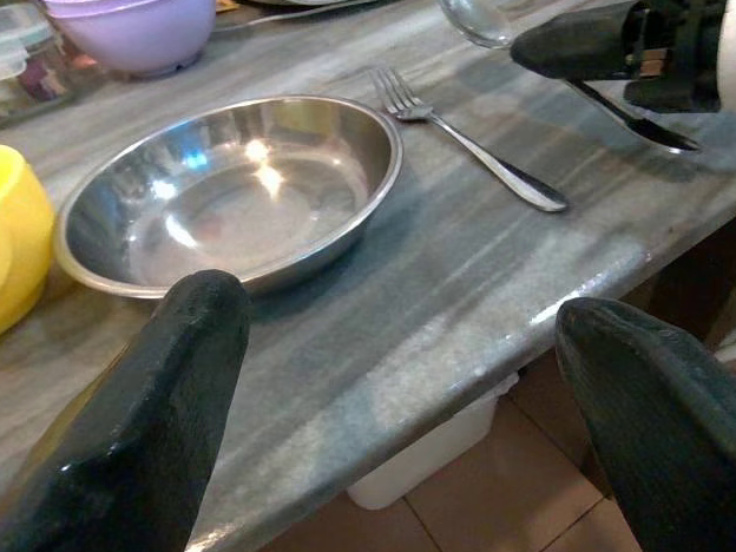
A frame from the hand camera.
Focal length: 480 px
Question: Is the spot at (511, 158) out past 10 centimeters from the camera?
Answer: yes

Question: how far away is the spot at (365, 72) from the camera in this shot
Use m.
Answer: approx. 0.359 meters

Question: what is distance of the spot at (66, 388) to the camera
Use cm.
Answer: approx. 18.1 centimeters

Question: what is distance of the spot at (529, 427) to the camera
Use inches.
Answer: approx. 34.5 inches

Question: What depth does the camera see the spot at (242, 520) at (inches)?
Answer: approx. 5.4 inches

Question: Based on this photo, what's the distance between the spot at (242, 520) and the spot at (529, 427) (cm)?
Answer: approx. 83.8 centimeters

